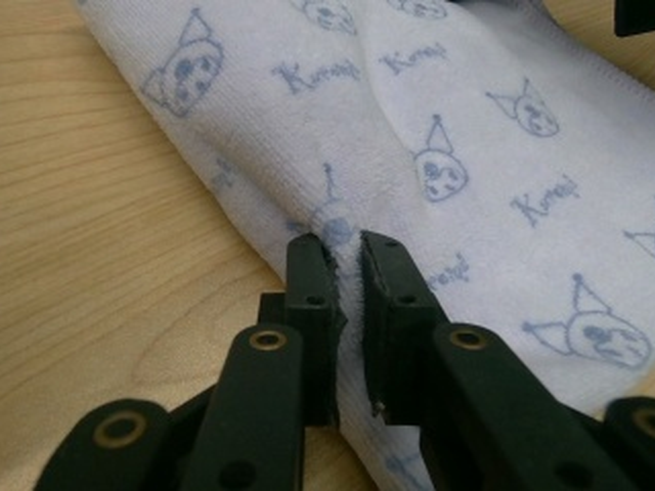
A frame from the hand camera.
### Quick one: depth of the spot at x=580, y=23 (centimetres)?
~24.2 cm.

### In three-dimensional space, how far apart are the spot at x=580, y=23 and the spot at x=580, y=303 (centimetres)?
~19.9 cm.

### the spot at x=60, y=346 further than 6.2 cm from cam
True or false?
True.

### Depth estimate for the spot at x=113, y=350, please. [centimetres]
~9.9 cm.

